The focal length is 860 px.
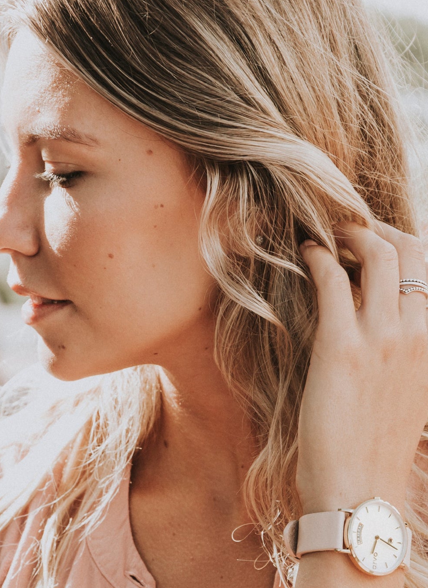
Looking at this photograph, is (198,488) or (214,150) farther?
(198,488)

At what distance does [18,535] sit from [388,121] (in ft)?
4.49

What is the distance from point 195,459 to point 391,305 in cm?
67

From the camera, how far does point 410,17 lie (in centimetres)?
2585

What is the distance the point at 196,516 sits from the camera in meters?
2.07

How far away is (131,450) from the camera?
219 cm

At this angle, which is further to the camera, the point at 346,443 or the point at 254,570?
the point at 254,570

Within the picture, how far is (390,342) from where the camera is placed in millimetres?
1706

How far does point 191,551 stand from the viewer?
2.04 metres

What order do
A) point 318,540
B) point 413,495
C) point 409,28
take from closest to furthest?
point 318,540, point 413,495, point 409,28

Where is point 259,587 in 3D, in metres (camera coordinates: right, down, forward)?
(0.10, 0.66, 1.93)

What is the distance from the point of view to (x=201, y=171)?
1.82 meters

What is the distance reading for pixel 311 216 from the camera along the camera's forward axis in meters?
1.88

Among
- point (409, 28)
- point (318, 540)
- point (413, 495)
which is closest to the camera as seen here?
point (318, 540)

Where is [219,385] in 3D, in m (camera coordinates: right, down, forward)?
(0.01, 0.22, 2.03)

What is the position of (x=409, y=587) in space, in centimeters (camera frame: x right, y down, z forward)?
(40, 59, 173)

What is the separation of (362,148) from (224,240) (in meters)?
0.42

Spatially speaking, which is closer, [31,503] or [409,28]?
[31,503]

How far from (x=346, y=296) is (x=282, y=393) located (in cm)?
29

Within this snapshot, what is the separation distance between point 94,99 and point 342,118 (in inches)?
22.6

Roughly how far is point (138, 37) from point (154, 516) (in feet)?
3.70

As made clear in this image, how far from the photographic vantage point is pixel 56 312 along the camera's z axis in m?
1.83

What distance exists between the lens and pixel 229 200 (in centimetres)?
183
